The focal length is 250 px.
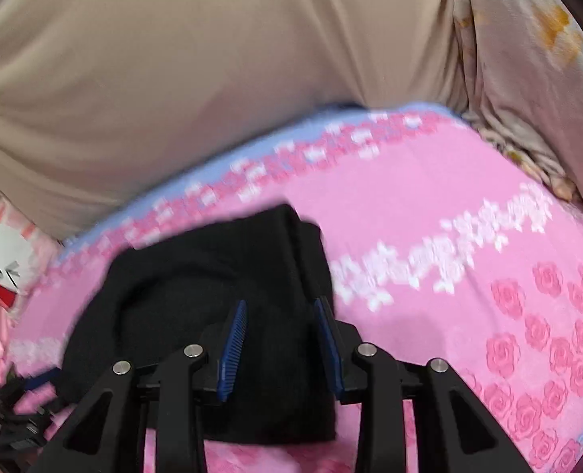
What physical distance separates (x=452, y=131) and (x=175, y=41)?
471mm

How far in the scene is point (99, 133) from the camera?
1.107 feet

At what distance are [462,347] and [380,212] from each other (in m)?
0.162

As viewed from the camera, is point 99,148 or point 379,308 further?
point 99,148

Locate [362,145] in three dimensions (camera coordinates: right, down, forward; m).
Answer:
(0.114, -0.145, 0.365)

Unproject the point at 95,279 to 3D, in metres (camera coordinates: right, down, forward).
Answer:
(-0.369, 0.081, 0.353)

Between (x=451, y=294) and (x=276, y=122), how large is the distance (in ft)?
1.480

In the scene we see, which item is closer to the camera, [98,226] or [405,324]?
[405,324]

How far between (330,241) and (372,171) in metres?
0.133

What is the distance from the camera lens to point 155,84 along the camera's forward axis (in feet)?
1.018

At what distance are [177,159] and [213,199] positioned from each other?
16.3 cm

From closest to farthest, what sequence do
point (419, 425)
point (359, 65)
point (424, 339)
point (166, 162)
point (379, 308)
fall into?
point (419, 425) → point (424, 339) → point (379, 308) → point (359, 65) → point (166, 162)

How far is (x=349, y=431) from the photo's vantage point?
120mm

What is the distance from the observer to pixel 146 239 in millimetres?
385

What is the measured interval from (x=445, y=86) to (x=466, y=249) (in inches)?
15.86

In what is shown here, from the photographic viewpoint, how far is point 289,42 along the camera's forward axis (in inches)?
12.80

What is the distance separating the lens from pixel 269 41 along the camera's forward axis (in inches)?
12.44

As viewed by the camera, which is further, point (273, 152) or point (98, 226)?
point (98, 226)

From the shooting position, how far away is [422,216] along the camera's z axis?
0.231 meters

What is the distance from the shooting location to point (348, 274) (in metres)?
0.213

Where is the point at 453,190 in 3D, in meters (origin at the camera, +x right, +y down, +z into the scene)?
(0.190, -0.054, 0.240)

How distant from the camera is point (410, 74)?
357 millimetres

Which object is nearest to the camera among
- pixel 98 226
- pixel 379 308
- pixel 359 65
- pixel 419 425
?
pixel 419 425
